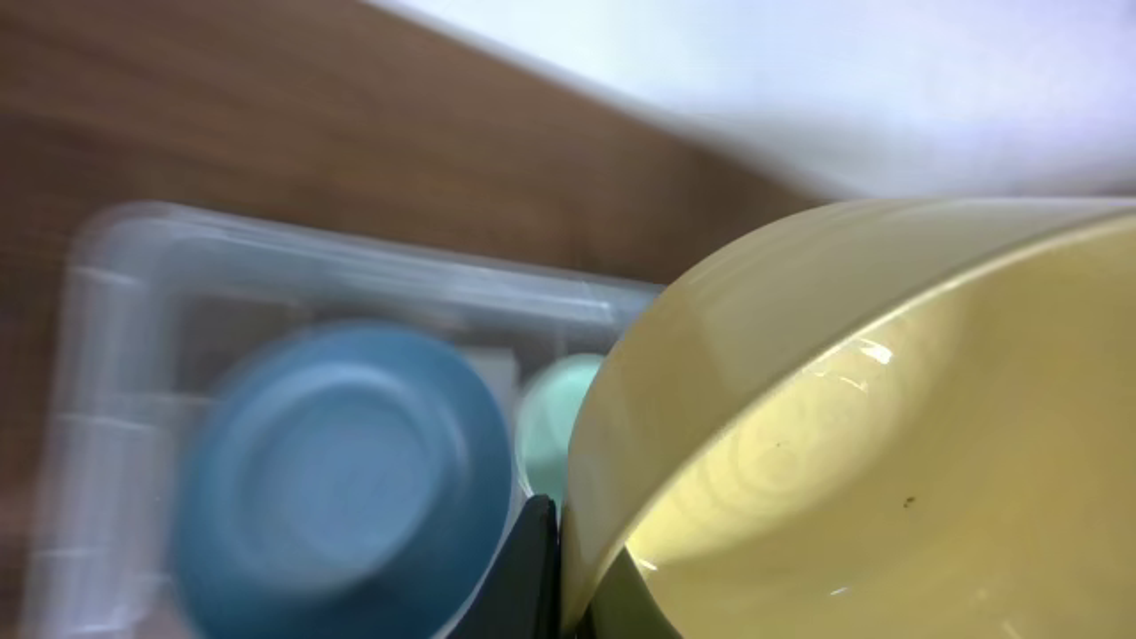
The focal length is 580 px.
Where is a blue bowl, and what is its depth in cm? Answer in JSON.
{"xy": [341, 517], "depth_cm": 36.7}
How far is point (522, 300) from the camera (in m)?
0.473
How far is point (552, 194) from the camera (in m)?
0.497
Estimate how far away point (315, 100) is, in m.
0.399
